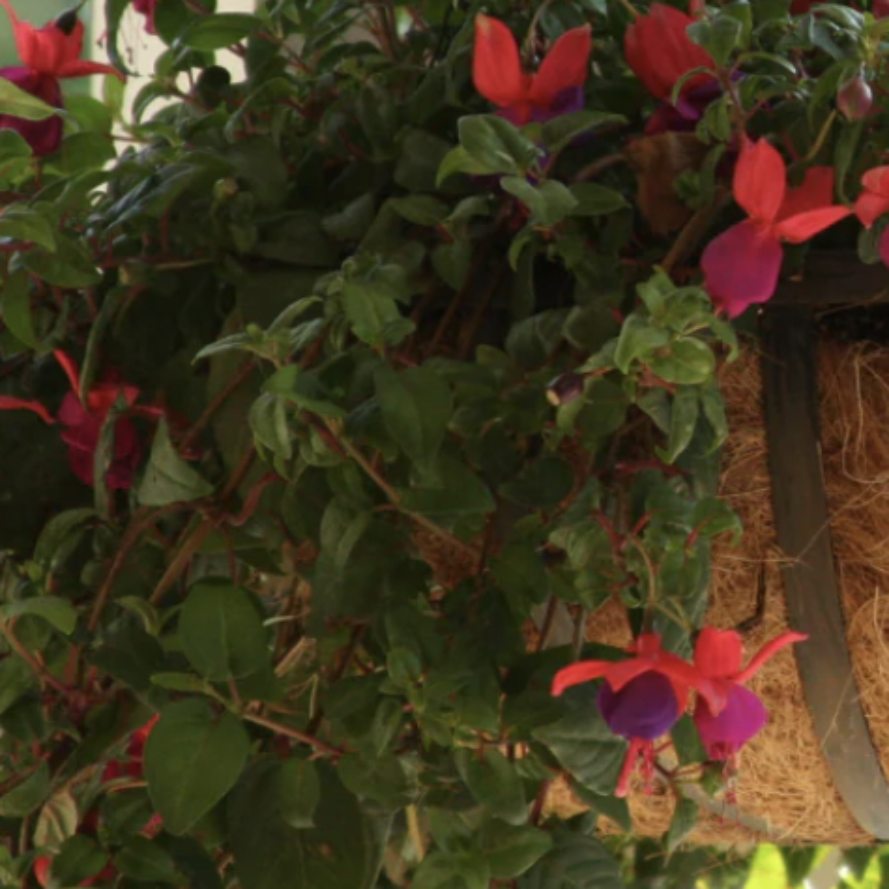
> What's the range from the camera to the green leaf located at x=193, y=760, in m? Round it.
It's about 0.95 m away.
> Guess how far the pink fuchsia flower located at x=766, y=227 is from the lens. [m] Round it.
It's 0.95 m away.
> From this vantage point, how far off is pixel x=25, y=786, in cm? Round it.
About 100 cm.
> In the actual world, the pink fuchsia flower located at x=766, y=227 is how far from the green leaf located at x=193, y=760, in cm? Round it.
Roughly 23 cm.
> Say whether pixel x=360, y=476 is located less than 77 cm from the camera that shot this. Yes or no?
No.
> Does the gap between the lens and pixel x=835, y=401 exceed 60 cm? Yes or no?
Yes.
